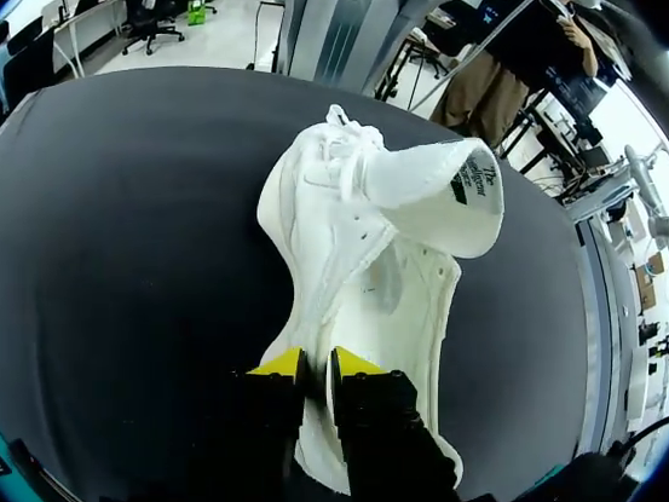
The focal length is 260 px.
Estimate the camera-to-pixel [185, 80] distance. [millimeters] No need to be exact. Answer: The depth is 288 mm.
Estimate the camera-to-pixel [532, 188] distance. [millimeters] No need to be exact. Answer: The depth is 468 mm.
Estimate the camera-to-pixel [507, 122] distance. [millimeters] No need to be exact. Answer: The depth is 1030 mm.
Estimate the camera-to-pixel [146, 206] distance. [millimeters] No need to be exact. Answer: The depth is 202 mm.
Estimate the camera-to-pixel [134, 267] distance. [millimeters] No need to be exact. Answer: The depth is 178 mm.
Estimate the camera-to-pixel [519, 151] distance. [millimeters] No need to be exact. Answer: The depth is 2331 mm.
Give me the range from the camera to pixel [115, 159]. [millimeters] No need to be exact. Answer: Close to 208 mm.
